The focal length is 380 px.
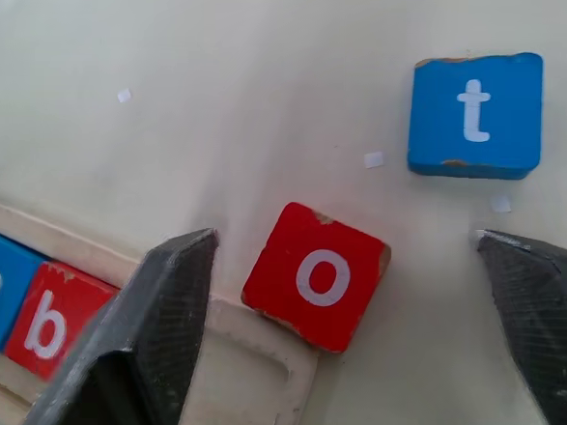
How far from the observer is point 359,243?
3.79 inches

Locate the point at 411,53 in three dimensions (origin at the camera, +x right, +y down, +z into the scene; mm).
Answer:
(39, -48, 117)

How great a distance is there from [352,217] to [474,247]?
3.3 cm

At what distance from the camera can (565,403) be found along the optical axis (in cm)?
6.5

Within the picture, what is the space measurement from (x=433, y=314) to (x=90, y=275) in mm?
99

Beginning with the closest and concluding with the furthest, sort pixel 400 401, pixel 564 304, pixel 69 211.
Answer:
pixel 564 304 < pixel 400 401 < pixel 69 211

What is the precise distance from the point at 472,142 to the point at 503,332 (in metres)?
0.048

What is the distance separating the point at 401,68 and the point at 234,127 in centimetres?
5.5

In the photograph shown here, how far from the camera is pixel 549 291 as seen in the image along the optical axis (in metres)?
0.069

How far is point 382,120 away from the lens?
4.48 inches

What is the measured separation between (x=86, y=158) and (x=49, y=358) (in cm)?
6.6

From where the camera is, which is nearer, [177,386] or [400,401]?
[177,386]

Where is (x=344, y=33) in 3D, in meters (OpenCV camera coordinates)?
(0.020, -0.058, 0.124)

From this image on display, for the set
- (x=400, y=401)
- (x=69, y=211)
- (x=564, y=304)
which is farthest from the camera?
(x=69, y=211)

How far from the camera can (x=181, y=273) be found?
7.4cm

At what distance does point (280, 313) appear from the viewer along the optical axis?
3.75 inches

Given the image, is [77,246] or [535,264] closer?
[535,264]

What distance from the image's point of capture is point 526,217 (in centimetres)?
10.0

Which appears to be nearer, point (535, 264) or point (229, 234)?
point (535, 264)

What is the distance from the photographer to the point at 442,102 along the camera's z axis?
0.101 meters

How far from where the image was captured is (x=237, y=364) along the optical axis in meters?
0.100

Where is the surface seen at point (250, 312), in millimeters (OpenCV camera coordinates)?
(-9, 27, 102)

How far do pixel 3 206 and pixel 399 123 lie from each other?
5.34 inches
